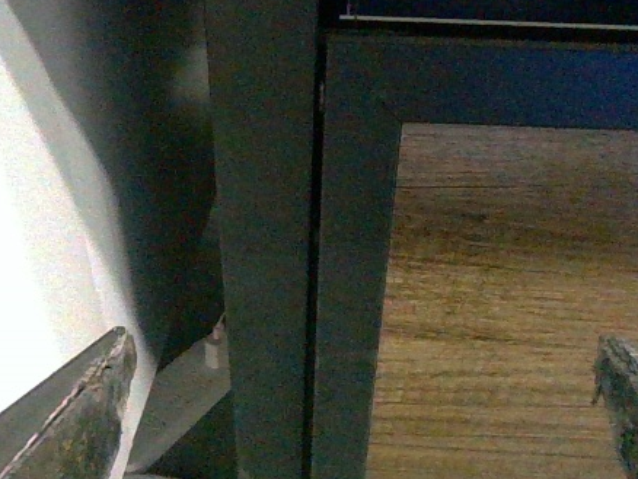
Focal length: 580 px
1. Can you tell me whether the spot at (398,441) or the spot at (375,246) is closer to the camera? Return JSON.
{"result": "spot at (375,246)"}
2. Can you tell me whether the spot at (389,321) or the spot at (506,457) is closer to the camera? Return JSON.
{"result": "spot at (389,321)"}
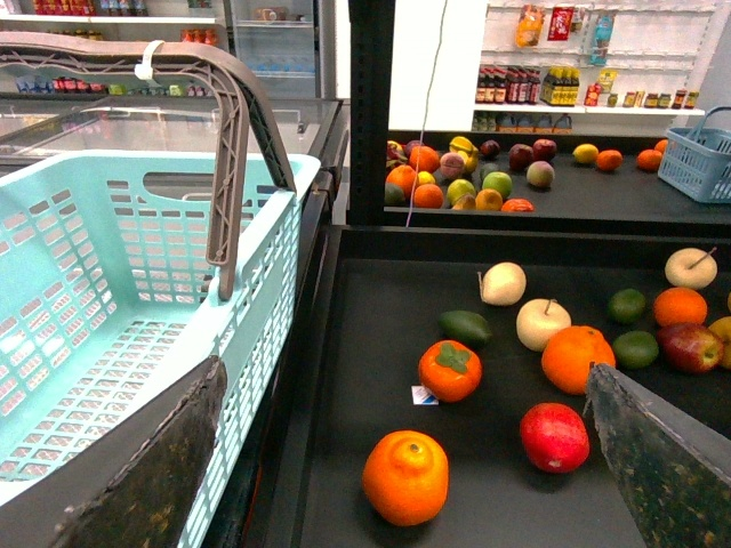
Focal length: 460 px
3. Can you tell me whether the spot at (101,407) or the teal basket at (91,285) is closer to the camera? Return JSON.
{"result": "spot at (101,407)"}
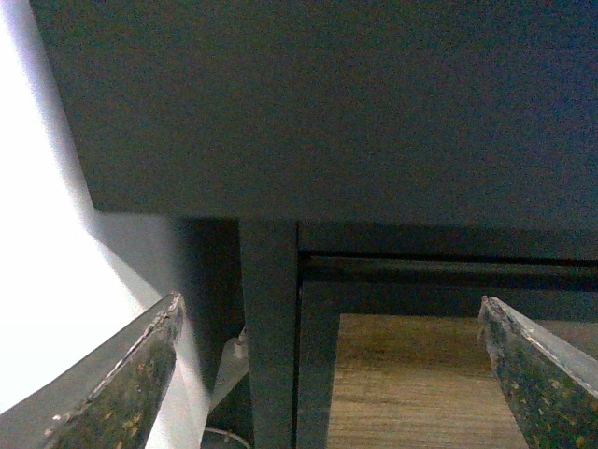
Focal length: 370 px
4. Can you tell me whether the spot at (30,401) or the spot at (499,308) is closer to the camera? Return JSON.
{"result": "spot at (30,401)"}
